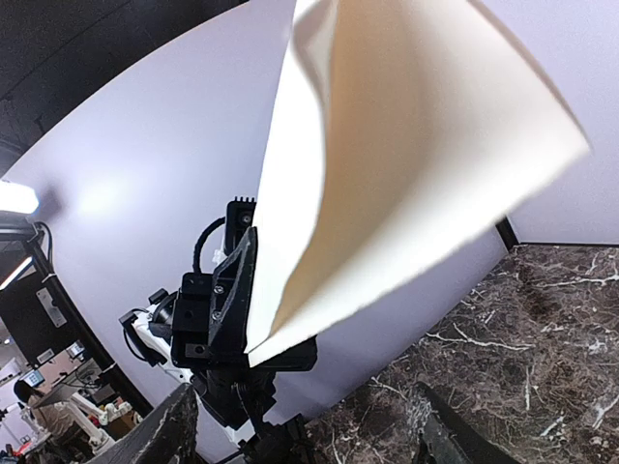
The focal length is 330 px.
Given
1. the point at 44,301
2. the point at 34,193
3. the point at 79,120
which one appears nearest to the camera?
the point at 34,193

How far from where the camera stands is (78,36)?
214.4 cm

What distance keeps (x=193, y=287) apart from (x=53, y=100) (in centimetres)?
356.7

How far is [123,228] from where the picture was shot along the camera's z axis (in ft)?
2.177

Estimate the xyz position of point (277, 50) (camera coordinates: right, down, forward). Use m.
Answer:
(-0.057, -0.444, 0.726)

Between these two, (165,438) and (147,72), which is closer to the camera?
(165,438)

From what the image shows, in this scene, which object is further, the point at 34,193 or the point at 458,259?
the point at 458,259

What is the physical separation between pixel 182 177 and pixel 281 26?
0.455 meters

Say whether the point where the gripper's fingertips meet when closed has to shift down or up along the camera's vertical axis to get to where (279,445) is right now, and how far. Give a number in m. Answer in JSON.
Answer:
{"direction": "down", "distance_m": 0.297}

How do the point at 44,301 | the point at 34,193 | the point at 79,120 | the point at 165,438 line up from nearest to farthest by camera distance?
the point at 165,438 → the point at 34,193 → the point at 79,120 → the point at 44,301

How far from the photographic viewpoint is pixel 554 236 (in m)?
0.639

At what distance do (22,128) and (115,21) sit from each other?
144.4cm

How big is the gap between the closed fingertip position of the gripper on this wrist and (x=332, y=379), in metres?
0.694

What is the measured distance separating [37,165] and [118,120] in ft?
0.804

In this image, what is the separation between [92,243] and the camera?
2.133ft

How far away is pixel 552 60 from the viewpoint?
1.343 ft

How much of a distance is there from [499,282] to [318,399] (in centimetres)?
50.8

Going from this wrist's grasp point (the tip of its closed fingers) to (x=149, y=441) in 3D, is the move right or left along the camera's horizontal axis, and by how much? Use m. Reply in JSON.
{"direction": "left", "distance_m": 0.035}

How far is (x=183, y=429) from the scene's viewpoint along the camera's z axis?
0.079 meters

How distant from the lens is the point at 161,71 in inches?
26.75

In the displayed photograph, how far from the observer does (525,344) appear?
1.503 ft

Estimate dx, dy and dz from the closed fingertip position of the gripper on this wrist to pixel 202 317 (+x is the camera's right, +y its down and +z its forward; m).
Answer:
(-0.069, 0.008, 0.128)

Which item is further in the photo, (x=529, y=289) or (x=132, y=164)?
(x=132, y=164)

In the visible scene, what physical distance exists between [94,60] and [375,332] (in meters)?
3.383

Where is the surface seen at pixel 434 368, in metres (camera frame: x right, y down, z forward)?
(0.263, 0.267, 0.577)

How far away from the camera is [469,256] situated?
30.94 inches

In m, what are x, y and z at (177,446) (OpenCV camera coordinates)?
(-0.035, 0.061, 0.077)
